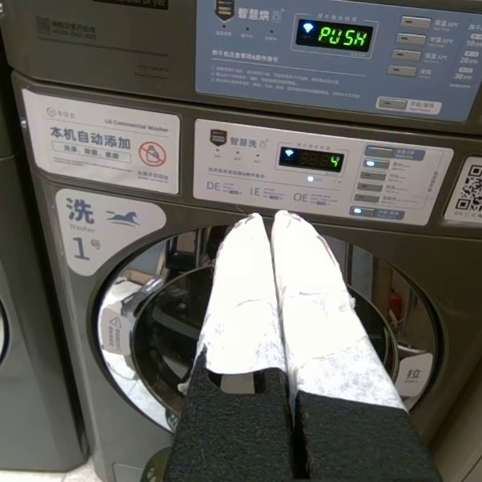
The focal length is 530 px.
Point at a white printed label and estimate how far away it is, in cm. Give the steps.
Location: (101, 142)
Edge pixels: (28, 130), (178, 155)
Size in pixels = sqrt((178 - 28)^2 + (155 - 130)^2) = 152 px
Physical size: about 18.5 cm
Distance = focal length * physical size / size in pixels = 530 * 18.5 / 152 = 64.5 cm
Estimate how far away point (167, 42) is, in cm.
51.9
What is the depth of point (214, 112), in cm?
56.1
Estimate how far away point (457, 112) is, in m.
0.53
